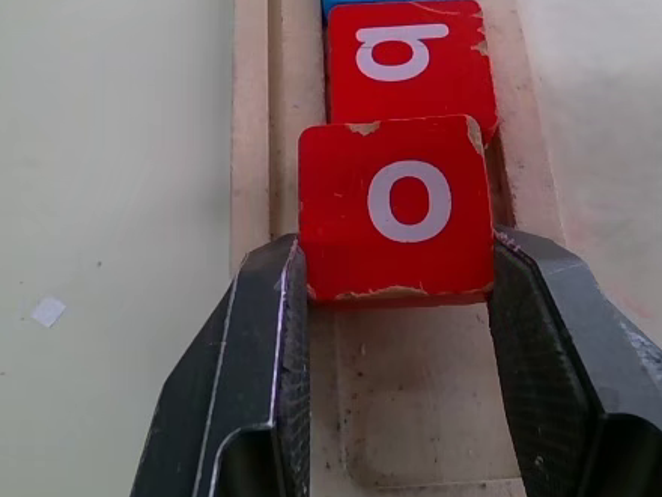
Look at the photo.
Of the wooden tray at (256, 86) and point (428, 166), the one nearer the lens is point (428, 166).
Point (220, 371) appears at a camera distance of 2.6 in.
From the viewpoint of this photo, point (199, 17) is 5.0 in away.
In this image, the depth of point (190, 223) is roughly 4.4 in.
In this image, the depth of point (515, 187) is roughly 4.2 in.
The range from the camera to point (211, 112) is 4.7 in.
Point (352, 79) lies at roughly 4.3 in from the camera.
